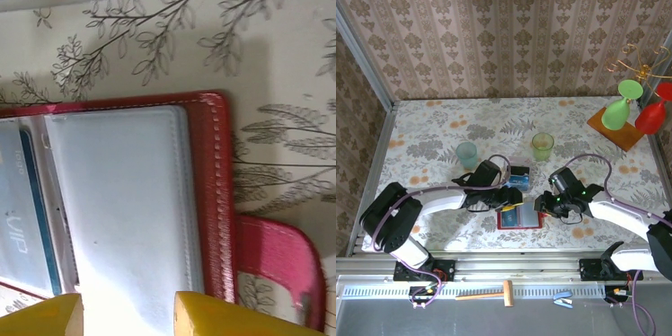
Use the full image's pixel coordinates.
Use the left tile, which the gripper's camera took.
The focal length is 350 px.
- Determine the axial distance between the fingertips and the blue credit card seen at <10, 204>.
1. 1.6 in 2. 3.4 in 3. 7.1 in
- 2
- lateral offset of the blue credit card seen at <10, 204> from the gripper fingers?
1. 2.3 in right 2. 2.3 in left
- 2
